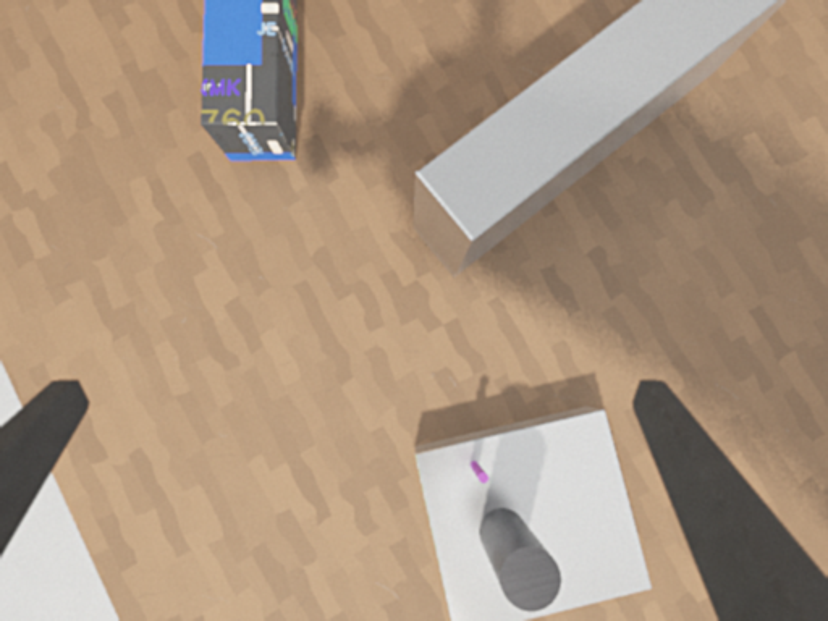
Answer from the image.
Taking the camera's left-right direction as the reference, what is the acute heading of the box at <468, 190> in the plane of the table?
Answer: 39°
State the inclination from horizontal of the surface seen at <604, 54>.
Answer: 0°
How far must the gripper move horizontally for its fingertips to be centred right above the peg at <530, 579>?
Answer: 8.7 cm
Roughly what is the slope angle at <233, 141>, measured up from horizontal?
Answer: 90°
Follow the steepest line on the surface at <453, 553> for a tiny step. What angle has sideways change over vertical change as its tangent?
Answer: 90°
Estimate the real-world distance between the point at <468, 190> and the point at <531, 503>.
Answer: 14.5 cm
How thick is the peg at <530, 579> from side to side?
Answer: 2.2 cm
